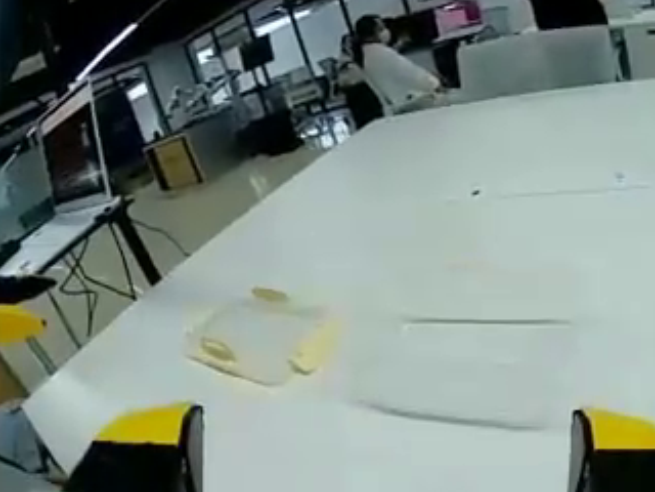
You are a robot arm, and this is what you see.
How far does the camera sit from the point at (175, 140)?
[A] 4752 mm [B] 6900 mm [C] 3272 mm
A
How far does the camera sit from the point at (561, 437)?
[A] 2098 mm [B] 1007 mm [C] 232 mm [D] 483 mm
C
How far does the camera sit from the point at (330, 52)?
[A] 22817 mm [B] 5505 mm [C] 11207 mm [D] 46455 mm
B
How far does the camera sit from the point at (318, 230)?
[A] 1266 mm [B] 2348 mm [C] 683 mm
C
How far does the camera sit from the point at (246, 437)?
[A] 157 mm [B] 72 mm [C] 345 mm
C
How far does the camera sit from the point at (565, 443)?
[A] 55 mm [B] 227 mm [C] 112 mm
B
Report the point-to-point distance between the point at (338, 119) and the point at (330, 52).
[A] 596 mm [B] 1059 mm
B
